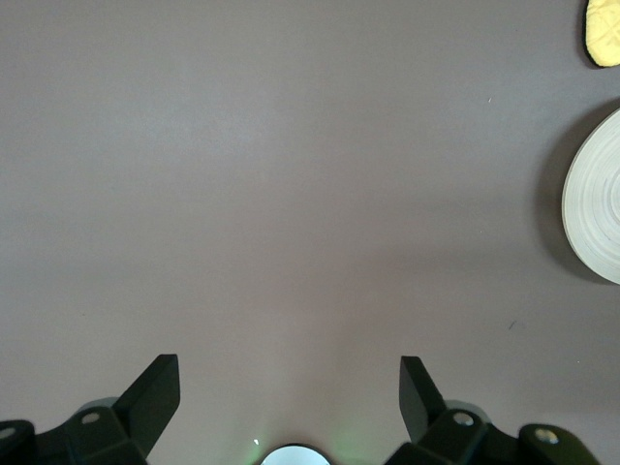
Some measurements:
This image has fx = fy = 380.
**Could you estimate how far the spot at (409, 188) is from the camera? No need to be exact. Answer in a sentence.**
The spot at (409, 188) is at a depth of 60 centimeters.

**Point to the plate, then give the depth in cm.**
(596, 200), 57 centimeters

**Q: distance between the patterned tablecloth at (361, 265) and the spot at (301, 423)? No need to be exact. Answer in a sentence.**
This image doesn't seem to have a patterned tablecloth in it.

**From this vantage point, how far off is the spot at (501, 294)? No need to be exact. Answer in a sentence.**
The z-distance from the camera to the spot at (501, 294) is 63 centimeters.

